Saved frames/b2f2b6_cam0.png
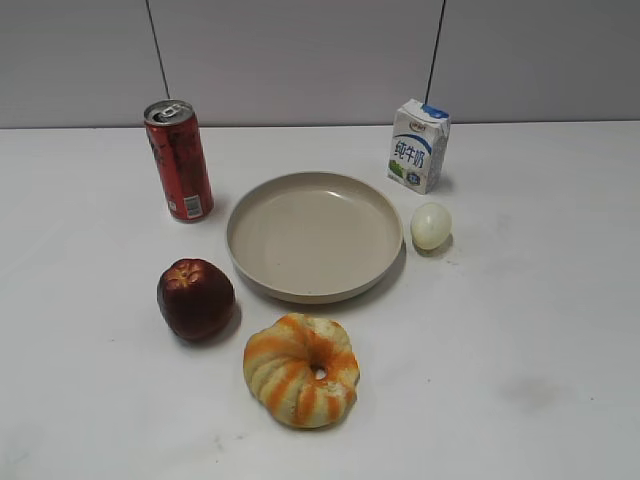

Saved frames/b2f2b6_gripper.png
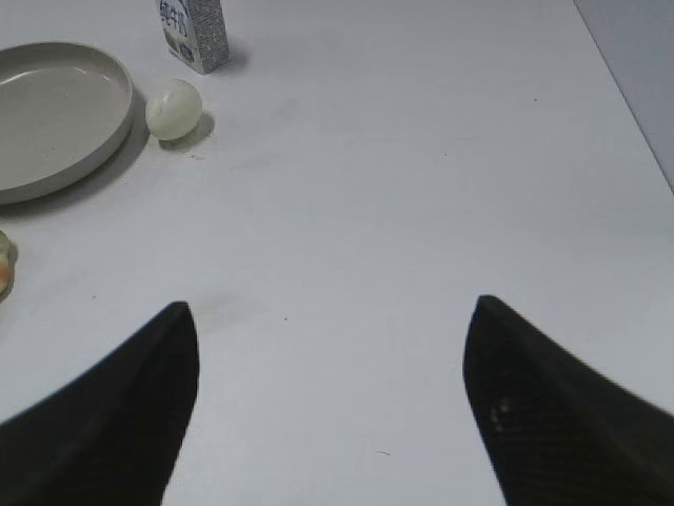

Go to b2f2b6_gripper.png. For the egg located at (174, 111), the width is 5 centimeters.
